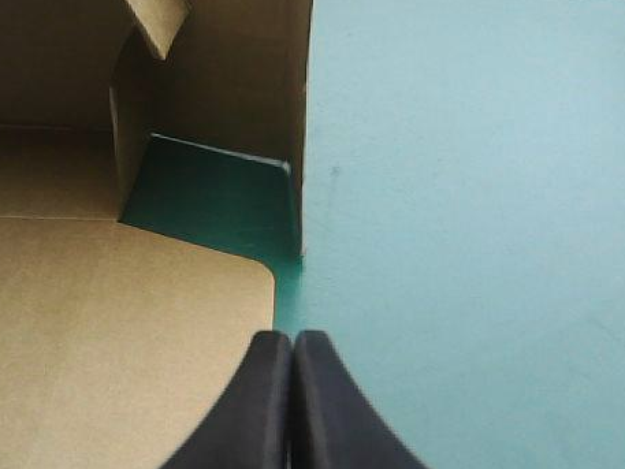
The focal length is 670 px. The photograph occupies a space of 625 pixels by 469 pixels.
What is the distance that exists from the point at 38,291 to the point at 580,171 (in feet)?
1.167

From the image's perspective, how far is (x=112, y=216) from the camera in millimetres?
396

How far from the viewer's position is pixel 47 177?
0.418 metres

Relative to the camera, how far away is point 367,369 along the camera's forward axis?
332mm

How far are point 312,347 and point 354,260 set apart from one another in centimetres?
27.8

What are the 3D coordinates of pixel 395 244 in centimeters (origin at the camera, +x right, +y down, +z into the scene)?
(4.9, 0.5, 40.1)

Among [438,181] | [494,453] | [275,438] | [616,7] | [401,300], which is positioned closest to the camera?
[275,438]

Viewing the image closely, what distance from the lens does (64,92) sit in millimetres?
419

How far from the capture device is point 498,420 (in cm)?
31.9

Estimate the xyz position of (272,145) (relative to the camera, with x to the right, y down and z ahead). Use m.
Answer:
(-0.026, -0.058, 0.438)

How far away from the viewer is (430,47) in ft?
1.961

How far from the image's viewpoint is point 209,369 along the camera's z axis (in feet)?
1.060

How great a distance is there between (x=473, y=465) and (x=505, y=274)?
0.125m

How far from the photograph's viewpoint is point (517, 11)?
2.206 ft

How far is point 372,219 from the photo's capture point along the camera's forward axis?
416mm

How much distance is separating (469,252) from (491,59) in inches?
10.07

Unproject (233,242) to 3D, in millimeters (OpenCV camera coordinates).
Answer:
(-46, 5, 389)

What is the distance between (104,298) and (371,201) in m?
0.174

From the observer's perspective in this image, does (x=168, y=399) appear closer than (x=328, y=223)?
Yes

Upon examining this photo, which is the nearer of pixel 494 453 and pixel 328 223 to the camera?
pixel 494 453

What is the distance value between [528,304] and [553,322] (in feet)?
0.050

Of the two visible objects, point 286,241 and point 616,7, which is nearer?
point 286,241

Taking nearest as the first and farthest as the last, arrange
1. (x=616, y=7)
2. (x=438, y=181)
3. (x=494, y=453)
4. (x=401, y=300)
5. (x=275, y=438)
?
(x=275, y=438) → (x=494, y=453) → (x=401, y=300) → (x=438, y=181) → (x=616, y=7)
